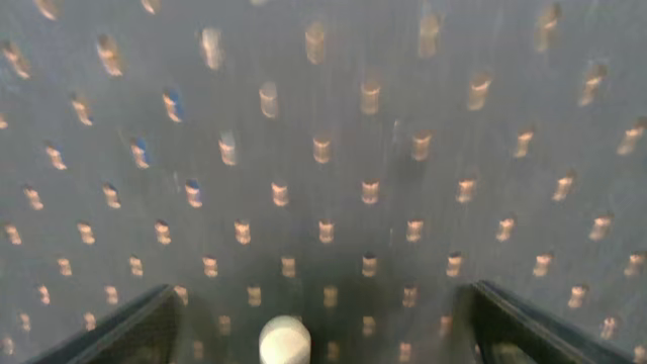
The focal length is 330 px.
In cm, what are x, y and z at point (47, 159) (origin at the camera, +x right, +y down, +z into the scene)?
(-8.1, -0.7, 9.7)

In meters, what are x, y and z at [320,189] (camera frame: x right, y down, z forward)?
(0.001, 0.002, 0.096)

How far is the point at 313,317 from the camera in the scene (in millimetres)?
116

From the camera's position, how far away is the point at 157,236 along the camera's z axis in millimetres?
106

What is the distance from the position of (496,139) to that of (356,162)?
0.04 meters

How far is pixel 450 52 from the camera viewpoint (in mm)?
80

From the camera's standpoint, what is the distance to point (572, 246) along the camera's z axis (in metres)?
0.10

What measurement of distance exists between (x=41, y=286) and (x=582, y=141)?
181mm

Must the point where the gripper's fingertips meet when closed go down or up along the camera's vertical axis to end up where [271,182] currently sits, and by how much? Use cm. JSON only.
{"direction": "up", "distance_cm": 3.6}

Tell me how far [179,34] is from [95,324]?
4.41 inches

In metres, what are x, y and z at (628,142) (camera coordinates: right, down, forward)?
(0.083, -0.011, 0.087)

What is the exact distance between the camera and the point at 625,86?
0.08 metres

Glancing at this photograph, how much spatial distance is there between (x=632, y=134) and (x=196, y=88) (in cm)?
11.6

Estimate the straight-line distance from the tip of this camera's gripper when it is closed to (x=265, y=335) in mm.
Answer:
27

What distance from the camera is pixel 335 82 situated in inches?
3.31

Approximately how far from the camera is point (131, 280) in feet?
0.38

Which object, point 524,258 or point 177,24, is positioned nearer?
point 177,24

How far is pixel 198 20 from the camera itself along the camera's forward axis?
80 mm

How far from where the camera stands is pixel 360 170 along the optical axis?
93 mm

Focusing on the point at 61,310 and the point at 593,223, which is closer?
the point at 593,223

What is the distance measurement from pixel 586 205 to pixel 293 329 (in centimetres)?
9.7

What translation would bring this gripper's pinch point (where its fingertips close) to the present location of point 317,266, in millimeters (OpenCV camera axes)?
(0, -8, 11)

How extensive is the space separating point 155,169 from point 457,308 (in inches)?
4.24

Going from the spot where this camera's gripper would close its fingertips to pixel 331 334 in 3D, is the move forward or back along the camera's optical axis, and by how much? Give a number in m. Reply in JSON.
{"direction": "forward", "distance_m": 0.022}
